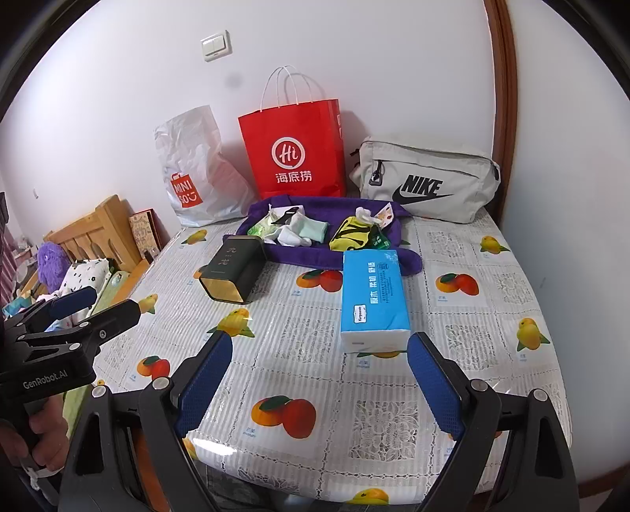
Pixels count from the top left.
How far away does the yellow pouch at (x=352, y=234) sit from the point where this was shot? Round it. 47 cm.
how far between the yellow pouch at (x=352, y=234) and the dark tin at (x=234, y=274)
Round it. 23 cm.
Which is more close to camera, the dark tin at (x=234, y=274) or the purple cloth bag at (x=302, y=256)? The dark tin.
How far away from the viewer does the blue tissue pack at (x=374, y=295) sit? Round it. 31 cm.
